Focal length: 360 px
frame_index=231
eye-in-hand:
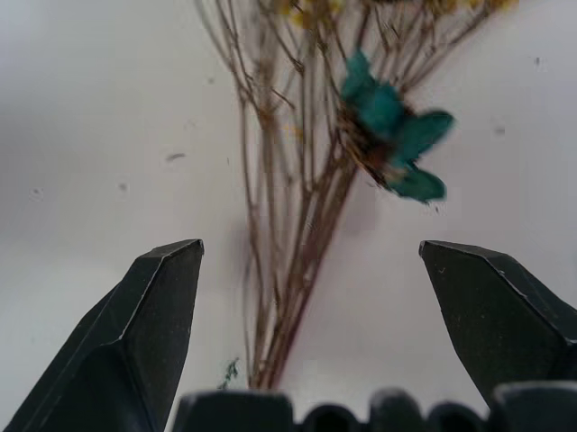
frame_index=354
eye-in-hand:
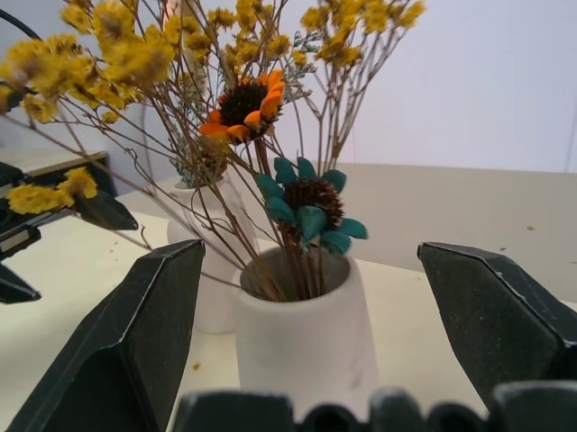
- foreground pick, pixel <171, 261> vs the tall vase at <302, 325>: pixel <171, 261>
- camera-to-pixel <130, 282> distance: 2.7 inches
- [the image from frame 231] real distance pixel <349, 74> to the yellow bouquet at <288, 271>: 3.0 inches
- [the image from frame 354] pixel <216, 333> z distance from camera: 13.2 inches
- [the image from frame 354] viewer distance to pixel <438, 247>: 3.7 inches
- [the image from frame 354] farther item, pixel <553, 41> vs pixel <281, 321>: pixel <553, 41>
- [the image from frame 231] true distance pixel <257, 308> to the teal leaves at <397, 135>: 3.1 inches
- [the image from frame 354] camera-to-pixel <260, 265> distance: 7.0 inches
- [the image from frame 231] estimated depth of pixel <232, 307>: 5.2 inches
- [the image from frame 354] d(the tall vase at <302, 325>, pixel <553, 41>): 24.7 inches
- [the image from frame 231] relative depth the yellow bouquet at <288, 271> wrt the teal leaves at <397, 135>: 0.8 inches
